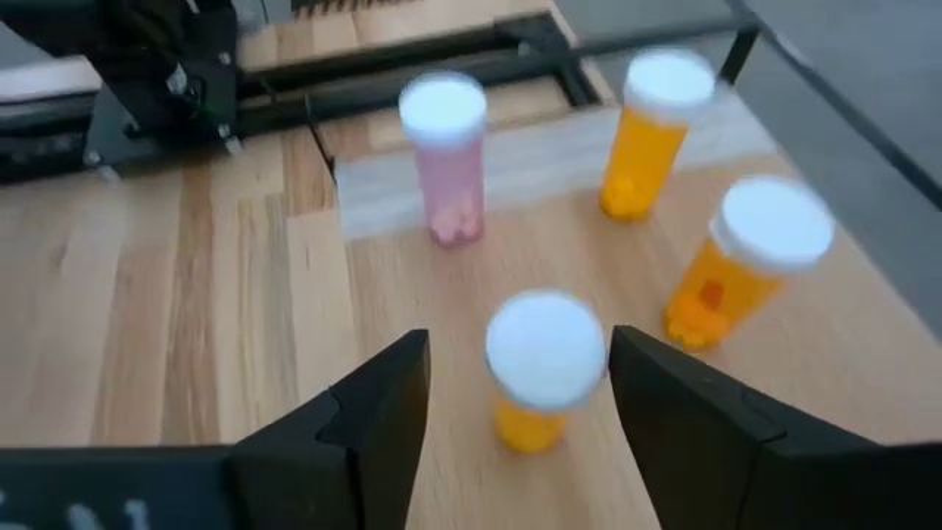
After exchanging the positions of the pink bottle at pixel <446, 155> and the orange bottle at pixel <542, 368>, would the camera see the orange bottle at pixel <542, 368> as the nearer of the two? no
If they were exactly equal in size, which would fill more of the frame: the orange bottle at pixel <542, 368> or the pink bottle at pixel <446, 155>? the orange bottle
